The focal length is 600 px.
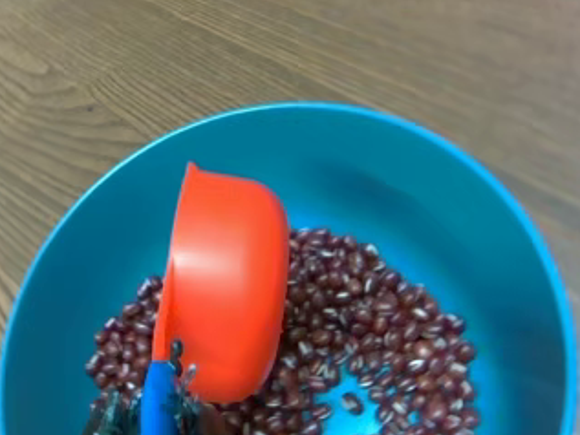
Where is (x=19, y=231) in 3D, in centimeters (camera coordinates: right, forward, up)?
(-16.9, 34.9, -0.9)

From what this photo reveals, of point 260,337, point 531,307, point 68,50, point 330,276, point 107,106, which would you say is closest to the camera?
point 260,337

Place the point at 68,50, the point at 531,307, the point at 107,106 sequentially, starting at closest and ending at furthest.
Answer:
the point at 531,307, the point at 107,106, the point at 68,50

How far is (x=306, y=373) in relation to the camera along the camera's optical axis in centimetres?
22.2

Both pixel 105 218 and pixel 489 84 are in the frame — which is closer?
pixel 105 218

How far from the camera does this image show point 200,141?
0.738 ft

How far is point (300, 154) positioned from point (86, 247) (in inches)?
3.51

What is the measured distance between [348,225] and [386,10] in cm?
19.6

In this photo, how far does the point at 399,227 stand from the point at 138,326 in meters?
0.109

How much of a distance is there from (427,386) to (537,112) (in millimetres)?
175

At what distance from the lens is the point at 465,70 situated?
349mm

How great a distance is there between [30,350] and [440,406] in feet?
0.456

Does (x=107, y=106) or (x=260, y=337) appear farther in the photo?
(x=107, y=106)

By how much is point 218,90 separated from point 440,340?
225mm

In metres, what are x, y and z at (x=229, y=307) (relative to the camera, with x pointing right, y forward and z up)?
(-0.014, 0.137, -0.021)

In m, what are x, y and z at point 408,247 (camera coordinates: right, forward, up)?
(0.043, 0.236, -0.011)

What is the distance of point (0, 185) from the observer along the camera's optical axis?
1.224 ft

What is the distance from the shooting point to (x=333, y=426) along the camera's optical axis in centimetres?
21.6

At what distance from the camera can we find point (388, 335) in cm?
22.1

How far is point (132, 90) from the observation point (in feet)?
1.303

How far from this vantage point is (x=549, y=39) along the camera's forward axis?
349mm

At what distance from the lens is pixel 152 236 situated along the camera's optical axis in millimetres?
240

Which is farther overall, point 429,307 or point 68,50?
point 68,50
